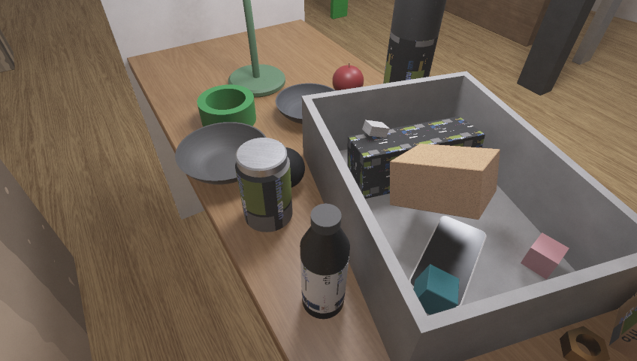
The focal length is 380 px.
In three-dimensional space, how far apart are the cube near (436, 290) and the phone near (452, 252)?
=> Looks like 0.111 metres.
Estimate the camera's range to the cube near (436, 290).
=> Around 0.427 metres.
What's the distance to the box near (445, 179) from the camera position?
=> I'd say 0.450 metres.
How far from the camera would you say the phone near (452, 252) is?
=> Roughly 0.522 metres from the viewpoint.
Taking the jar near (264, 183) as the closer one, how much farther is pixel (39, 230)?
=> About 0.542 metres.
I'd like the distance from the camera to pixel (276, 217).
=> I'd say 0.534 metres.
